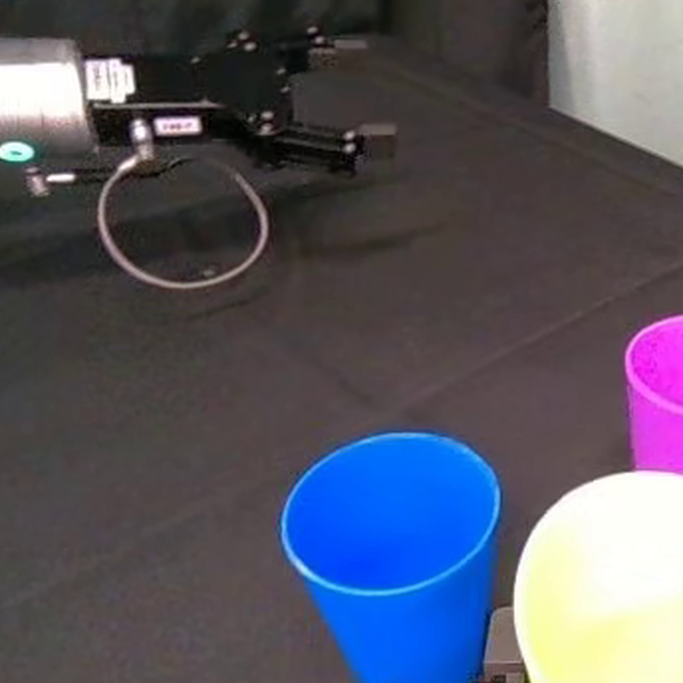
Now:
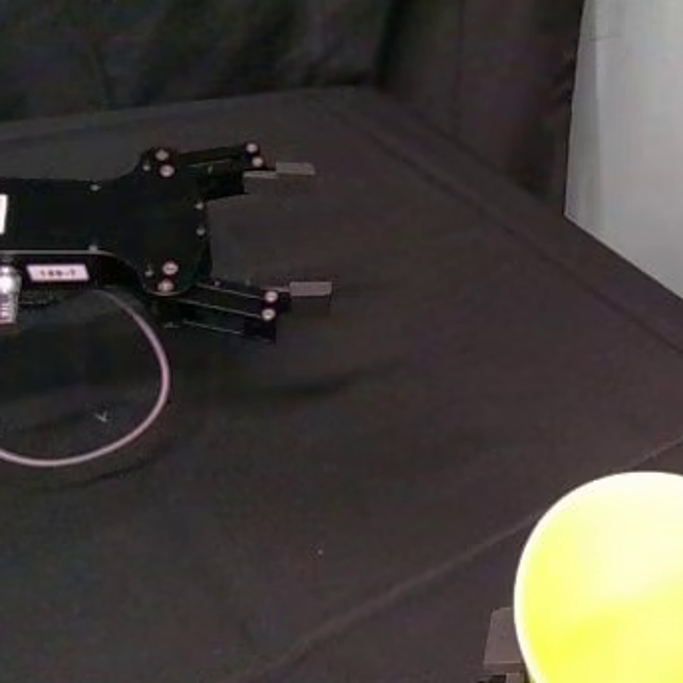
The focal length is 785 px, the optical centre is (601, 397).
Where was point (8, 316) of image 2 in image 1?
[148, 154]
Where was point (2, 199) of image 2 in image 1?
[128, 69]
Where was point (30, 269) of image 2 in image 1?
[157, 122]
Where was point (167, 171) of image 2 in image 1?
[250, 47]
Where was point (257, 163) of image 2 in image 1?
[319, 41]
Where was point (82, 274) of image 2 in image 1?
[196, 127]
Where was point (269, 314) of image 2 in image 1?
[350, 148]
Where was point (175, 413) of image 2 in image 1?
[268, 265]
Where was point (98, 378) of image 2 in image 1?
[196, 247]
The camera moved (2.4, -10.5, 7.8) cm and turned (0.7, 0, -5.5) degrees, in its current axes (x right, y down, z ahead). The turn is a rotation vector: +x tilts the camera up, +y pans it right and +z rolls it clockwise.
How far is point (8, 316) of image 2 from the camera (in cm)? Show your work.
In image 1: (148, 154)
Lens distortion: too large to triangulate
Depth ~ 31.3 cm
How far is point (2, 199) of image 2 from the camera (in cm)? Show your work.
In image 1: (128, 69)
Lens distortion: too large to triangulate
Depth ~ 32.8 cm
